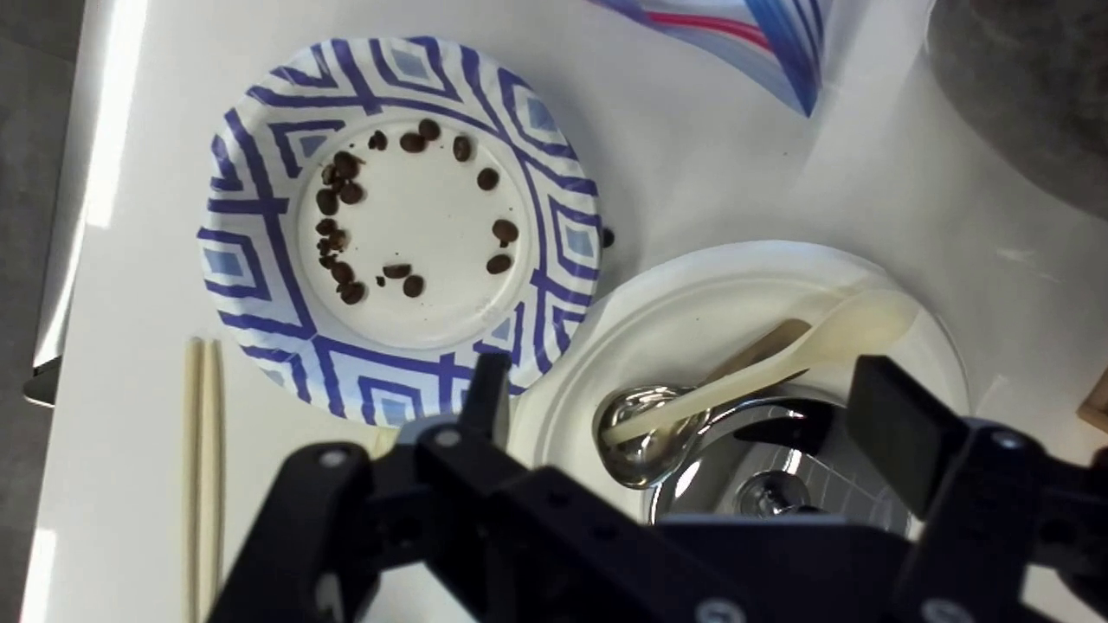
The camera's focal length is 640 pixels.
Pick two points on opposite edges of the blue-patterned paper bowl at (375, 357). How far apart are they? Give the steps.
Actual size ≈ 14.6 cm
Edge pixels: (198, 237), (599, 225)
Size in pixels = √((599 - 198)² + (237 - 225)²) = 401 px
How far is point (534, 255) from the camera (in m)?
0.270
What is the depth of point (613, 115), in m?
0.263
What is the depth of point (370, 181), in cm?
26.3
